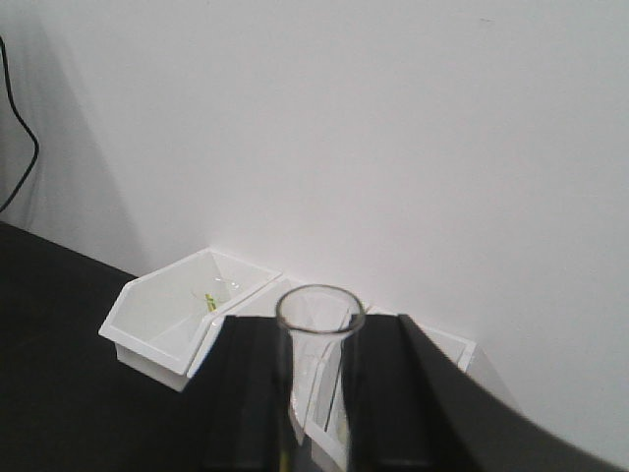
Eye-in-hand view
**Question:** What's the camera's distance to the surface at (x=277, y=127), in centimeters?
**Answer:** 74.8

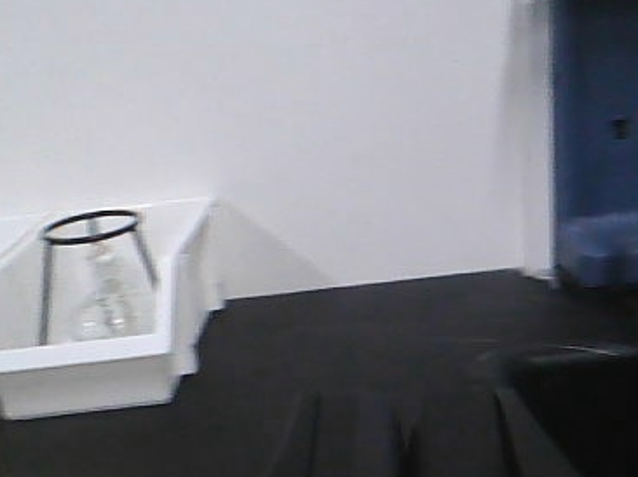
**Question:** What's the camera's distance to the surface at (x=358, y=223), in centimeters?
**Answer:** 88.0

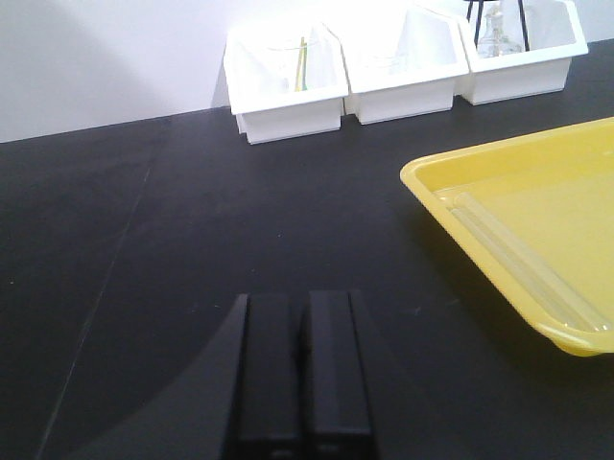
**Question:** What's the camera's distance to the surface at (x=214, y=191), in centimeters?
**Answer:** 55.3

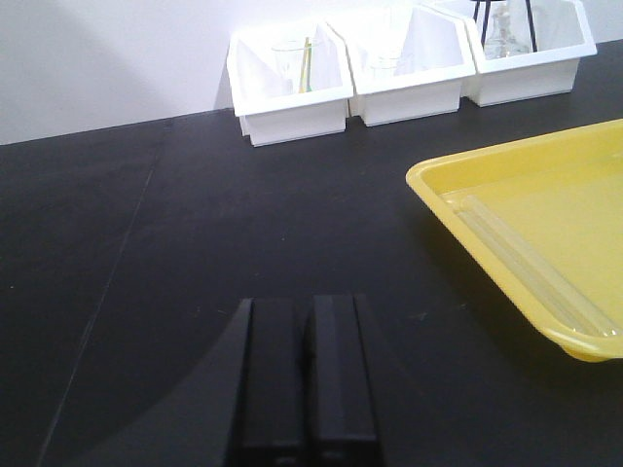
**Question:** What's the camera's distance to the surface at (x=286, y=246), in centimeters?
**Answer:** 43.7

